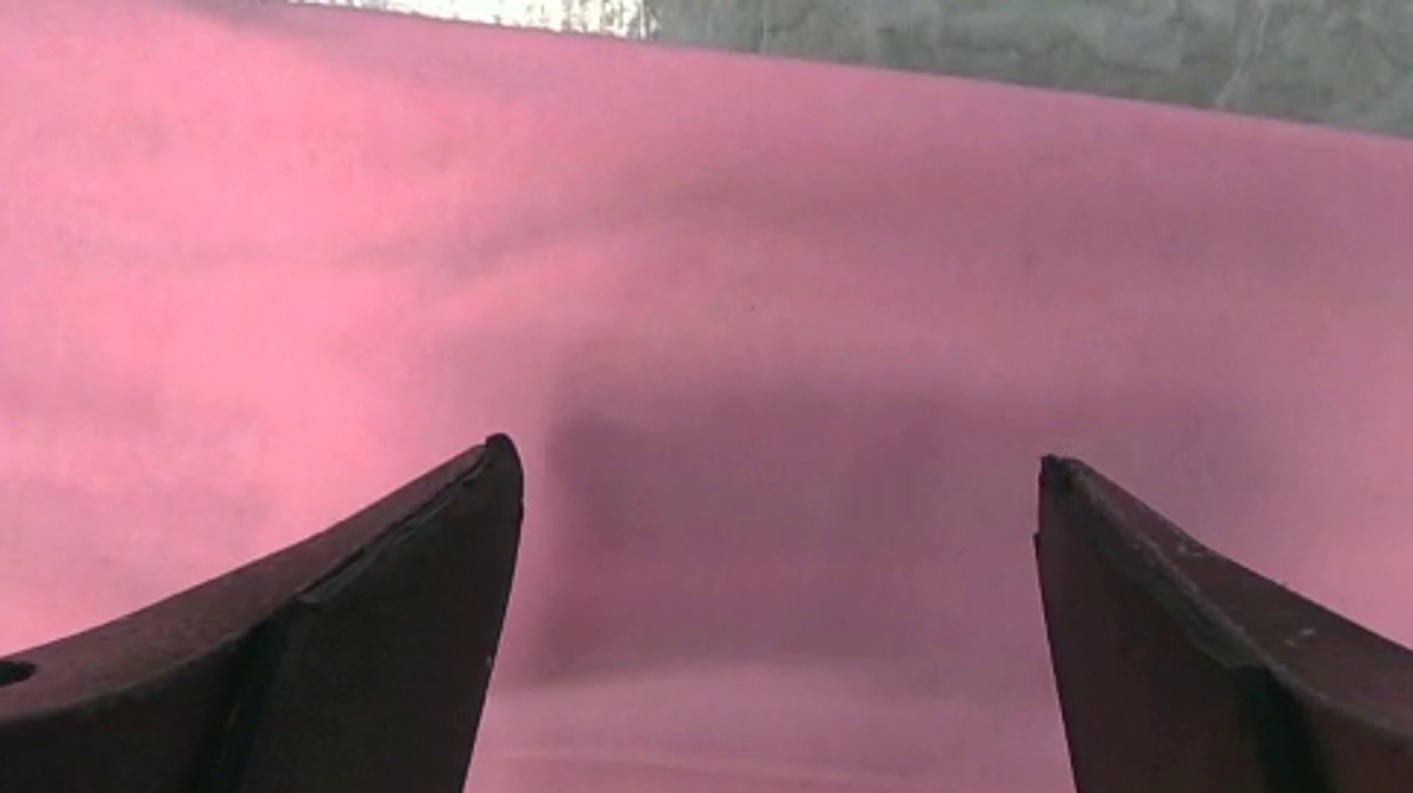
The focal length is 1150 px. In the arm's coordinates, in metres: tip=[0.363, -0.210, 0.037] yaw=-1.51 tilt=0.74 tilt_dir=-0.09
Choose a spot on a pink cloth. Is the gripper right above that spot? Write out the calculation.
Pink cloth: pixel (229, 261)
Spot straight below the gripper: (762, 436)
Error right in the picture ≈ -0.075 m
Error up in the picture ≈ 0.026 m
Picture right, in the arm's axes = (cos(yaw), sin(yaw)) = (cos(-1.51), sin(-1.51)) = (0.061, -0.998)
Picture up, in the arm's axes = (-sin(yaw), cos(yaw)) = (0.998, 0.061)
Move = error right · picture right + error up · picture up = -0.075 · (0.061, -0.998) + 0.026 · (0.998, 0.061) = (0.021, 0.076) m
Target = tip + move = (0.363, -0.210) + (0.021, 0.076) = (0.384, -0.134) m
Length of the move = √(0.021² + 0.076²) = 0.079 m
Lined up (within 0.02 m)? 0.079 ≥ 0.02, so no
